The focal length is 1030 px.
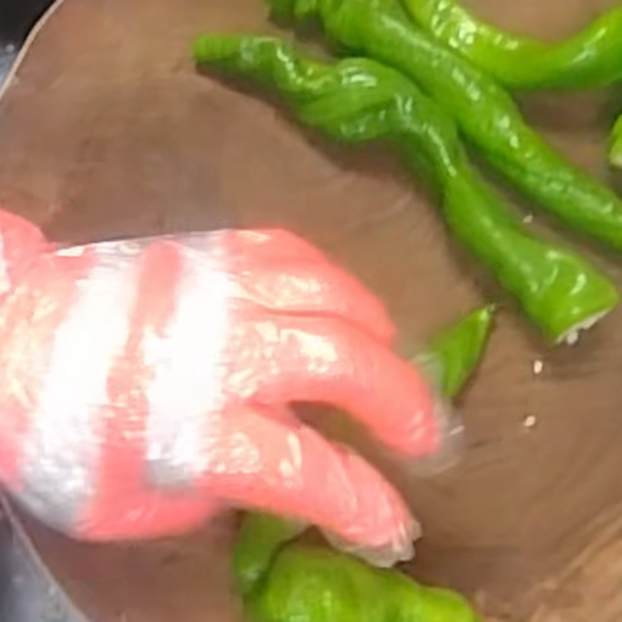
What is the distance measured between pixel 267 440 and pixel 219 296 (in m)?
0.043

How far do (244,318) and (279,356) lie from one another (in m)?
0.016

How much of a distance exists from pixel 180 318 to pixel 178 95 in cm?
17.0

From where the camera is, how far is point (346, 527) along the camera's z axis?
0.303 meters

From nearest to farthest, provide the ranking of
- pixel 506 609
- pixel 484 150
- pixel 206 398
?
1. pixel 206 398
2. pixel 506 609
3. pixel 484 150

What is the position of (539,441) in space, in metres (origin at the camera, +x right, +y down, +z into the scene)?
(0.084, 0.048, 0.400)

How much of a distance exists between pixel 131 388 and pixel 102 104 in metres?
0.183

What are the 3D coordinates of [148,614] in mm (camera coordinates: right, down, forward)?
(-57, 105, 367)

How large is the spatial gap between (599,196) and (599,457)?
9.9 cm

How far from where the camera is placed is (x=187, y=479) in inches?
11.41

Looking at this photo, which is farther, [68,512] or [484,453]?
[484,453]

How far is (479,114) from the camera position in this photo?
0.415 m

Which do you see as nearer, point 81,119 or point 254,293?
point 254,293

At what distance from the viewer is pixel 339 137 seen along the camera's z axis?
414 millimetres

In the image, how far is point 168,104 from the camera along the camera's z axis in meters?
0.430

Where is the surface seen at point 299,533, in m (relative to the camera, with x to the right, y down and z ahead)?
(-0.004, 0.072, 0.347)

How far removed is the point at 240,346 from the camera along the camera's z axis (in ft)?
0.952

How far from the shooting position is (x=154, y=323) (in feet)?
0.962

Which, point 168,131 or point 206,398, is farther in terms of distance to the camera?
point 168,131

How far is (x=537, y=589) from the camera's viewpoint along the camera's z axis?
0.382m

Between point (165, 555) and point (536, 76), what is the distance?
9.31 inches

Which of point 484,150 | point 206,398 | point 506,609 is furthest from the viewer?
point 484,150

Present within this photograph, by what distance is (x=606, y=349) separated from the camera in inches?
16.25
